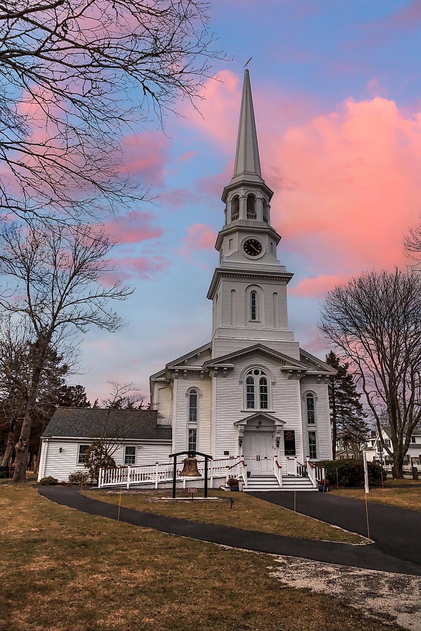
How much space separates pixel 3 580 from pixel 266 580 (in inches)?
148

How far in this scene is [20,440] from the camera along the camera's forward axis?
23.3m

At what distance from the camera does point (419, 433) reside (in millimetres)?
76000

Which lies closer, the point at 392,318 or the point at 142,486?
the point at 142,486

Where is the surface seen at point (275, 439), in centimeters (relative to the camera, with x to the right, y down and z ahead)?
(388, 744, 2803)

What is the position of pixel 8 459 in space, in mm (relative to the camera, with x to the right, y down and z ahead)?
(-18445, 13208, 42750)

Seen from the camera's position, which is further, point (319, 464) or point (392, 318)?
point (392, 318)

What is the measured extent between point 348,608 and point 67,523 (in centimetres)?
786

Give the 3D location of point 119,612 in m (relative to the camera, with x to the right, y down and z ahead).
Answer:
(-1.07, 3.50, 5.51)

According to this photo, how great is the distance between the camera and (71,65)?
618 cm

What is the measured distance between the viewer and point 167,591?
6359 millimetres

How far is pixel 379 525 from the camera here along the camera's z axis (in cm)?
1211

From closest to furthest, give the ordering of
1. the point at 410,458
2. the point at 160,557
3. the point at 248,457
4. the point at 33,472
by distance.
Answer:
the point at 160,557 < the point at 248,457 < the point at 33,472 < the point at 410,458

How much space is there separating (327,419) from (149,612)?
26.0 m

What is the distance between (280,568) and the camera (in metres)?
7.50

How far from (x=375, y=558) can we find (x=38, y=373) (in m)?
17.5

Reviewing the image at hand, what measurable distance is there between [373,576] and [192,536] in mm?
4374

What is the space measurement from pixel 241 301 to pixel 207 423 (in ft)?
27.9

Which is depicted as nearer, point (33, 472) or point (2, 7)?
point (2, 7)

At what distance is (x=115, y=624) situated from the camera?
16.9 ft

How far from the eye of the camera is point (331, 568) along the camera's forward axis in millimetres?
7570

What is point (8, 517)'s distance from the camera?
12.3 metres

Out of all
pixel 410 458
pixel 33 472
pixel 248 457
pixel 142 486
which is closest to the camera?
pixel 142 486
